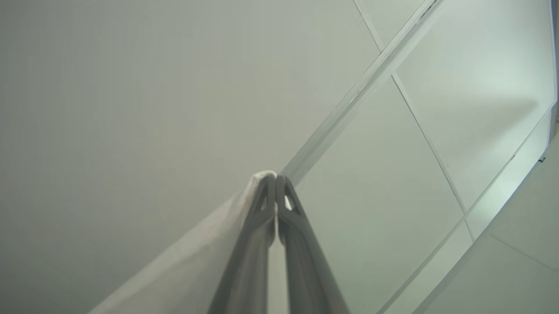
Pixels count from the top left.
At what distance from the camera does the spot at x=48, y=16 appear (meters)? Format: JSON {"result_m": 0.324}
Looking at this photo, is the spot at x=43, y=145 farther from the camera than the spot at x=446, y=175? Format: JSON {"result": false}
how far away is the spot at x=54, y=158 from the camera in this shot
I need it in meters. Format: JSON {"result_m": 0.357}
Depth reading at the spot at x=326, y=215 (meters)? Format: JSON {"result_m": 0.659}
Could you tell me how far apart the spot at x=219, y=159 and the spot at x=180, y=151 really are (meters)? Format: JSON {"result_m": 0.088}
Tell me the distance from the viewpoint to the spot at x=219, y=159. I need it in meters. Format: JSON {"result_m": 0.503}
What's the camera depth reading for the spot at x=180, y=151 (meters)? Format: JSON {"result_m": 0.452}
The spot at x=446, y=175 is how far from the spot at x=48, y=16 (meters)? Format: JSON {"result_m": 1.158}
